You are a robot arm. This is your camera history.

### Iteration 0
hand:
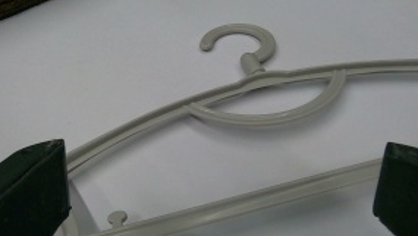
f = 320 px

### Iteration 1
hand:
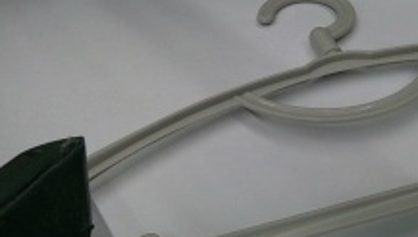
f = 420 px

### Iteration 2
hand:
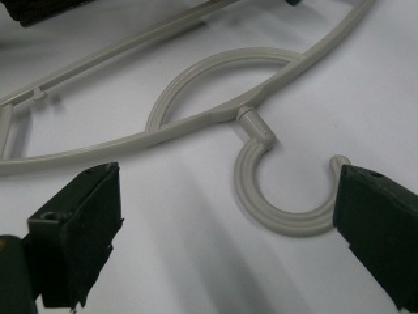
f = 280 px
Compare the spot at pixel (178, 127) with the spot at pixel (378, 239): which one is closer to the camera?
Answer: spot at pixel (378, 239)
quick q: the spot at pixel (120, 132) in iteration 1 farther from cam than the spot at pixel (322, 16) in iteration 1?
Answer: no
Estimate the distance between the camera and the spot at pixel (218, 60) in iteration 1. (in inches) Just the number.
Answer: 10.5
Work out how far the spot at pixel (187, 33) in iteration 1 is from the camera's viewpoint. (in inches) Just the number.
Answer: 11.5
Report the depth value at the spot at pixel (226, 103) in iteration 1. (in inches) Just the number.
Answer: 9.2
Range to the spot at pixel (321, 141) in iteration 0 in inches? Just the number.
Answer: 8.4
